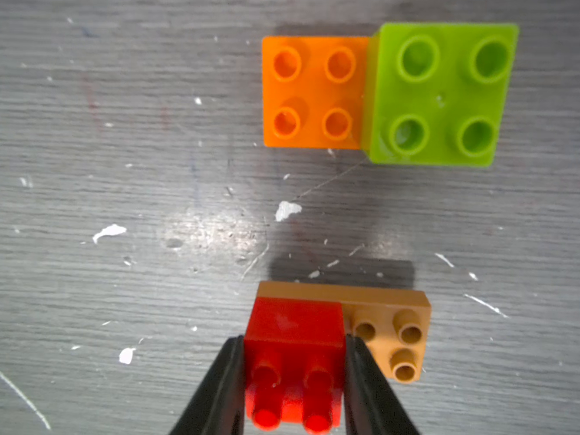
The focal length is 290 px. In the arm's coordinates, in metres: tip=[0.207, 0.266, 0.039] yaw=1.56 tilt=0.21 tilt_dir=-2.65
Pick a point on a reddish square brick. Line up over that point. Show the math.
Reddish square brick: at (292, 321)
Spot straight below the gripper: (305, 350)
Offset right in the image ≈ -0.005 m
Offset up in the image ≈ 0.009 m
Image right, in the arm's axes = (cos(yaw), sin(yaw)) = (cos(1.56), sin(1.56)) = (0.011, 1.000)
Image up, in the arm's axes = (-sin(yaw), cos(yaw)) = (-1.000, 0.011)
Move = offset right * image right + offset up * image up = -0.005 * (0.011, 1.000) + 0.009 * (-1.000, 0.011) = (-0.009, -0.005) m
Goal = tip + move = (0.207, 0.266) + (-0.009, -0.005) = (0.198, 0.261) m
Length of the move = sqrt((-0.009)^2 + (-0.005)^2) = 0.010 m
Lined up before moving (within 0.02 m)? 0.010 < 0.02, so yes
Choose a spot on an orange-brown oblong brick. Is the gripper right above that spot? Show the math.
Orange-brown oblong brick: at (394, 329)
Spot straight below the gripper: (305, 350)
Offset right in the image ≈ 0.030 m
Offset up in the image ≈ 0.001 m
Image right, in the arm's axes = (cos(yaw), sin(yaw)) = (cos(1.56), sin(1.56)) = (0.011, 1.000)
Image up, in the arm's axes = (-sin(yaw), cos(yaw)) = (-1.000, 0.011)
Move = offset right * image right + offset up * image up = 0.030 * (0.011, 1.000) + 0.001 * (-1.000, 0.011) = (-0.001, 0.030) m
Goal = tip + move = (0.207, 0.266) + (-0.001, 0.030) = (0.206, 0.296) m
Length of the move = sqrt((-0.001)^2 + 0.030^2) = 0.030 m
Lined up (within 0.02 m)? 0.030 >= 0.02, so no
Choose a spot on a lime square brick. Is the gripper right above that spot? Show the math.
Lime square brick: at (441, 93)
Spot straight below the gripper: (305, 350)
Offset right in the image ≈ 0.031 m
Offset up in the image ≈ 0.075 m
Image right, in the arm's axes = (cos(yaw), sin(yaw)) = (cos(1.56), sin(1.56)) = (0.011, 1.000)
Image up, in the arm's axes = (-sin(yaw), cos(yaw)) = (-1.000, 0.011)
Move = offset right * image right + offset up * image up = 0.031 * (0.011, 1.000) + 0.075 * (-1.000, 0.011) = (-0.075, 0.032) m
Goal = tip + move = (0.207, 0.266) + (-0.075, 0.032) = (0.132, 0.298) m
Length of the move = sqrt((-0.075)^2 + 0.032^2) = 0.082 m
Lined up (within 0.02 m)? 0.082 >= 0.02, so no
